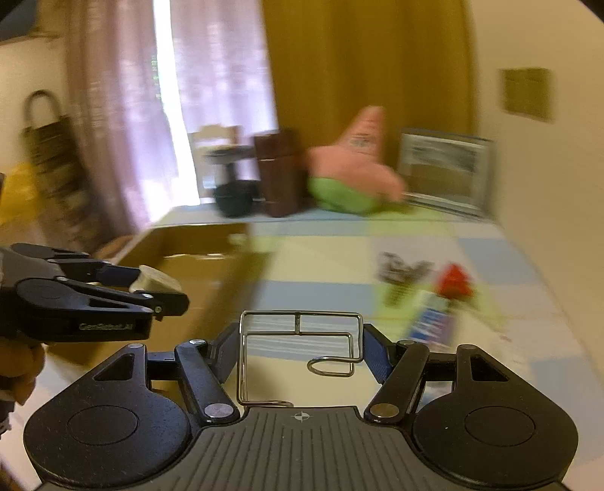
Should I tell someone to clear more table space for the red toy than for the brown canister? no
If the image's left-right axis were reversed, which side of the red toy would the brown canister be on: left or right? right
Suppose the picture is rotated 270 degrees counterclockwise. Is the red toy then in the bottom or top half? bottom
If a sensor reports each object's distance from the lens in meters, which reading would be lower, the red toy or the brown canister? the red toy
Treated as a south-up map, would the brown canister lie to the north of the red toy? no
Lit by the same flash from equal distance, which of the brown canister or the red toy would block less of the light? the red toy
